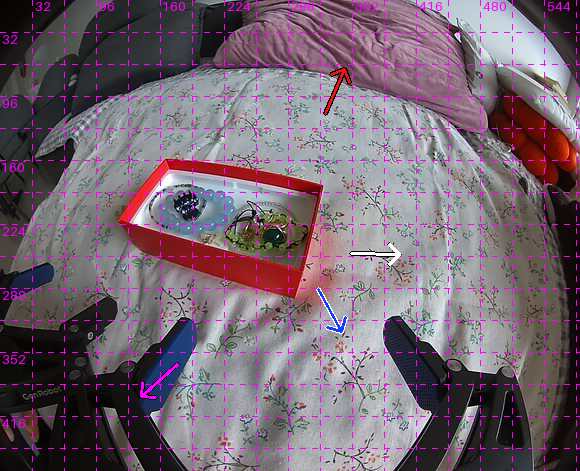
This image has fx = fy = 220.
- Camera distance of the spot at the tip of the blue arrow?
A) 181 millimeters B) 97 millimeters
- A) 181 millimeters
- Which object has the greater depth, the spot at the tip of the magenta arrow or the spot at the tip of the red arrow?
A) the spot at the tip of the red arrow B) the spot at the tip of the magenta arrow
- A) the spot at the tip of the red arrow
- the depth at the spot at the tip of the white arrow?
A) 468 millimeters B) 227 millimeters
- B) 227 millimeters
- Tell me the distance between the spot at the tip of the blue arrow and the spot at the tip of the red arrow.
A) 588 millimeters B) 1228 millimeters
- A) 588 millimeters
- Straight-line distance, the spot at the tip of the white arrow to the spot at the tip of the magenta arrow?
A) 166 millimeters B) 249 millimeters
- B) 249 millimeters
